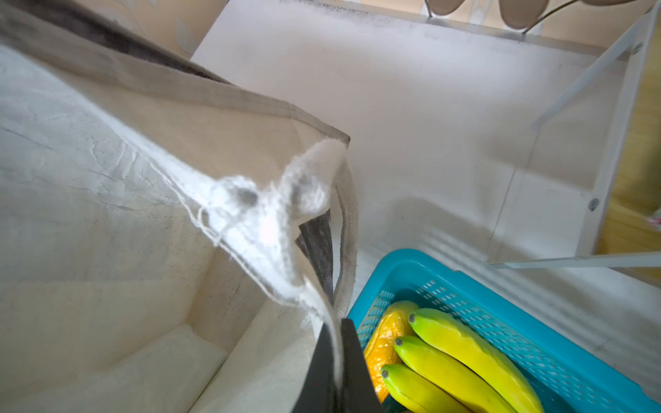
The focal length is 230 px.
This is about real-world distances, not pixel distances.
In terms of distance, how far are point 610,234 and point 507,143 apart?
225 mm

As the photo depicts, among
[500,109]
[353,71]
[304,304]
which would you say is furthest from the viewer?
[353,71]

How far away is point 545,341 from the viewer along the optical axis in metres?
0.186

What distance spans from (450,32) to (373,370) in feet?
1.651

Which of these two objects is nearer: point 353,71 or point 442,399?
point 442,399

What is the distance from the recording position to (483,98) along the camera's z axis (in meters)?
0.364

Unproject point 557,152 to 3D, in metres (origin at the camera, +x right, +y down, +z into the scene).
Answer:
(0.302, -0.063, 0.318)

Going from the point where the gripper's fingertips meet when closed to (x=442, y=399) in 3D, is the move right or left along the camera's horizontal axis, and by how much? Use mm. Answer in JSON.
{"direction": "right", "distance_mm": 105}

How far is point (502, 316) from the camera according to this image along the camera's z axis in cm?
19.6

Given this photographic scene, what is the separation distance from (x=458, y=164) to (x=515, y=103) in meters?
0.126

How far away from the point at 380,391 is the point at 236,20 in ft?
2.327

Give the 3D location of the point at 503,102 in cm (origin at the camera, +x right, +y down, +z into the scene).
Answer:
(25.3, -14.2, 35.5)

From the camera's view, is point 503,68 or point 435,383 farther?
point 503,68

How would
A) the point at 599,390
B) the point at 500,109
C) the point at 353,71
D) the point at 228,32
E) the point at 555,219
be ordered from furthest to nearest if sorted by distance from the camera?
the point at 228,32 > the point at 353,71 > the point at 500,109 > the point at 555,219 > the point at 599,390

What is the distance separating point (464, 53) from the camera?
0.392m

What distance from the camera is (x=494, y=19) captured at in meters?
0.397

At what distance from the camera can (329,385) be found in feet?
0.202

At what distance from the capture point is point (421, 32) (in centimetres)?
42.1

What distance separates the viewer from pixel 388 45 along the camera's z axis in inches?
16.86

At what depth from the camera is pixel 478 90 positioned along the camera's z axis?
14.51 inches

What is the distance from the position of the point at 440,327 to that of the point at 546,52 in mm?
424

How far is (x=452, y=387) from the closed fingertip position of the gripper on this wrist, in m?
0.221

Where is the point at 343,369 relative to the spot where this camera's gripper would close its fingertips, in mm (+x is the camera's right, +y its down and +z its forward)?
(3, -4, -27)

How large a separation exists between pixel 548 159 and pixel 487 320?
0.238 meters

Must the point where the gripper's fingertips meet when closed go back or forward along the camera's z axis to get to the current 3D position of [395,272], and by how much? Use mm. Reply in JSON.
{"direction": "forward", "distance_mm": 141}

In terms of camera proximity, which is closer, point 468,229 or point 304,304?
point 304,304

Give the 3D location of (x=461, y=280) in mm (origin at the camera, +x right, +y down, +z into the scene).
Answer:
(111, 67, 209)
